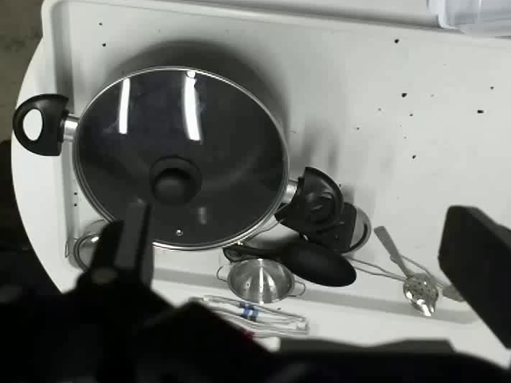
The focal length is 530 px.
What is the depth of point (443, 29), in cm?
59.4
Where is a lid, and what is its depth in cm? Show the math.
Pixel: (177, 138)
Endpoints: (88, 106), (277, 206)
Span in the image = √((277 − 88)² + (206 − 106)²) = 214 px
Real span ≈ 24.6 cm
Depth = focal length × real span / span in the image = 530 × 24.6 / 214 = 60.9 cm
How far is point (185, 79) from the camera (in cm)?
54.5
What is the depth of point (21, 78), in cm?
148.5
